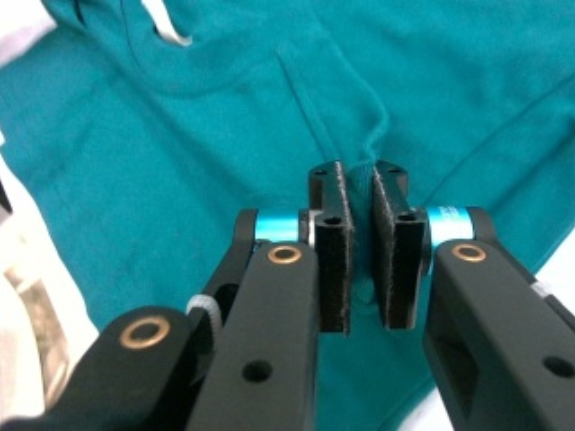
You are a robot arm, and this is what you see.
Depth to the spot at pixel (232, 35), please. Answer in millimeters. It's 198mm away.
Distance from camera: which is greater, the spot at pixel (207, 237) or the shirt at (500, 81)? The farther one is the spot at pixel (207, 237).
dist the spot at pixel (141, 148) to the shirt at (500, 81)? Answer in millimeters. Just about 171mm.
Is the camera more than 80mm away from the spot at pixel (311, 74)? Answer yes or no. Yes.
What's the depth to the spot at pixel (545, 121)? Answer in millimeters. Estimated at 114mm.
Any idea how far the spot at pixel (311, 74) is from the spot at pixel (232, 35)? Answer in millimeters. It's about 54mm.
